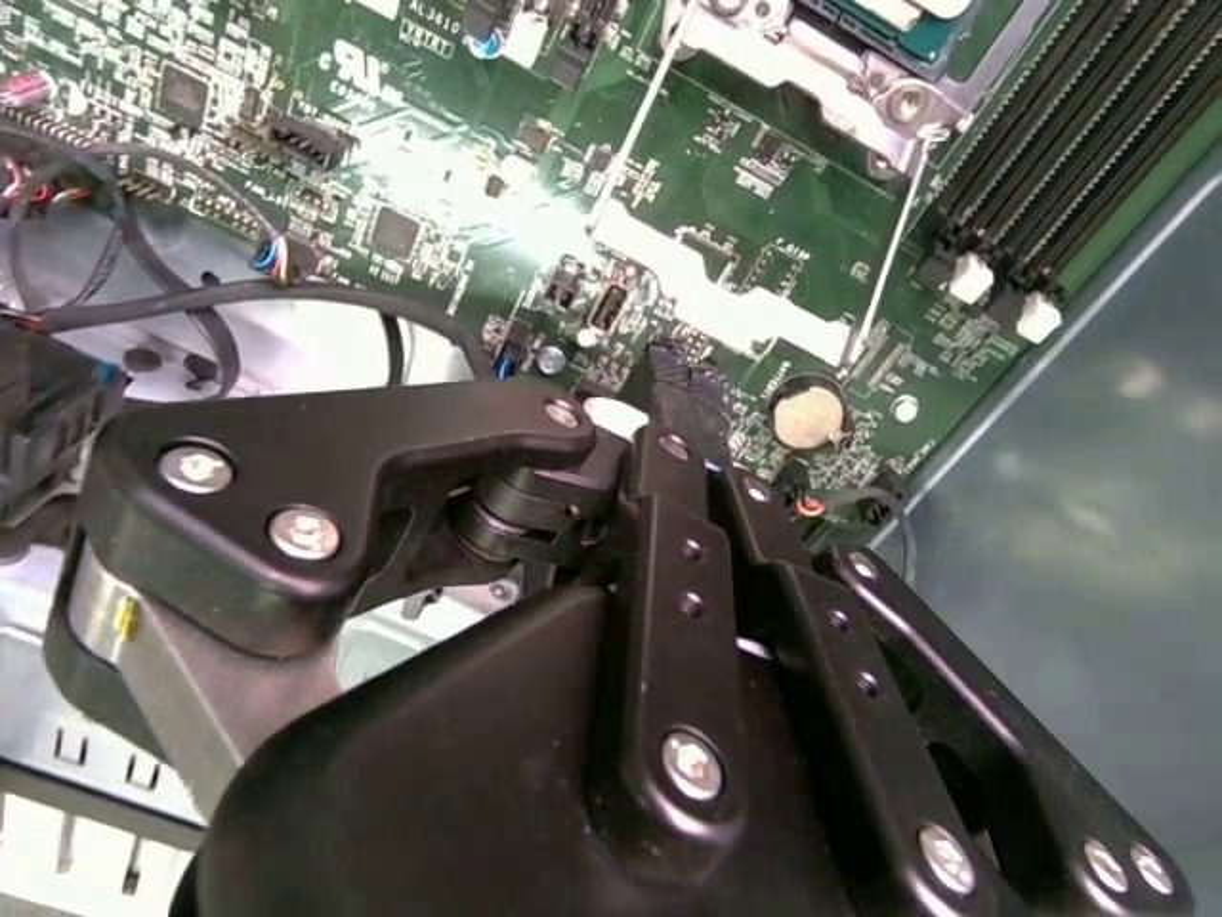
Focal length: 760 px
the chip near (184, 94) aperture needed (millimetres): 12
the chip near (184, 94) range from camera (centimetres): 18.4
